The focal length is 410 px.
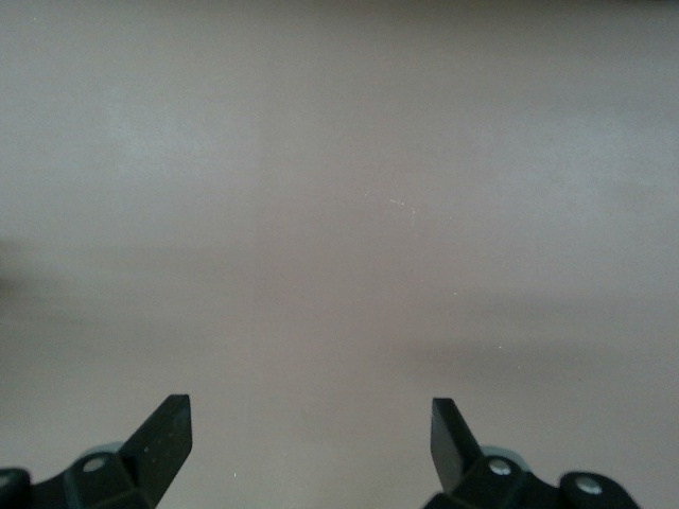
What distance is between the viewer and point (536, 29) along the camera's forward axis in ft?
1.705

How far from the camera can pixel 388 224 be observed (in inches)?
21.82

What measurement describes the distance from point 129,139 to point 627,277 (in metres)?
0.701

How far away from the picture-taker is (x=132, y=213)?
55.5cm

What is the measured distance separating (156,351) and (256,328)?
14.8 centimetres

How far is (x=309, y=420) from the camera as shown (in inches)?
23.38

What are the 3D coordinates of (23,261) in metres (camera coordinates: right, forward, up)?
(-0.442, 0.565, -0.007)

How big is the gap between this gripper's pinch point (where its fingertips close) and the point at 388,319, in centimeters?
41.6

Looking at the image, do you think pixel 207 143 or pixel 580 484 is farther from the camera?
pixel 207 143

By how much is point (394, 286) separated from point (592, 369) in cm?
31.0

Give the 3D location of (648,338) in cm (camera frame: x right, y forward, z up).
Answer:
(43.3, 57.4, -11.7)

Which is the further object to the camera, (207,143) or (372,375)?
(372,375)

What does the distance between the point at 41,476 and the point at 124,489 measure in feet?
2.302

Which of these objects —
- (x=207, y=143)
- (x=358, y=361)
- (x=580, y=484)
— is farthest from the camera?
(x=358, y=361)

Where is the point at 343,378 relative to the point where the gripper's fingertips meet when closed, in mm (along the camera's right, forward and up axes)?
(12, 421, -114)

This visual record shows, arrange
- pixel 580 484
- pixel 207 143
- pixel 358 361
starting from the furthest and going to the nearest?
pixel 358 361 → pixel 207 143 → pixel 580 484

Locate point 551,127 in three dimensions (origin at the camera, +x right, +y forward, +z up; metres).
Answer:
(0.275, 0.536, 0.169)

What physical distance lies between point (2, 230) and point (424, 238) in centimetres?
57.9

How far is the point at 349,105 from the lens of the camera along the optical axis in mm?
534

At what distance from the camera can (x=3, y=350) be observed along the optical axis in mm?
582

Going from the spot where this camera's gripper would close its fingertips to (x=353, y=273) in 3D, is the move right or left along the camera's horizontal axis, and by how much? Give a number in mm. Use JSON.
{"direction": "right", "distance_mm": 27}

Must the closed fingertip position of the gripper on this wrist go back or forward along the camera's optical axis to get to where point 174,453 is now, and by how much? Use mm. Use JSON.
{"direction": "back", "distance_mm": 28}

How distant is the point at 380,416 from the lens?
59.2 centimetres

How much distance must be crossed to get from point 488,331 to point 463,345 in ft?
0.132

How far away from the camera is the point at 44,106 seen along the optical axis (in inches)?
21.10

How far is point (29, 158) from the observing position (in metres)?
0.545

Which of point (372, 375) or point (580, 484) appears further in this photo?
point (372, 375)
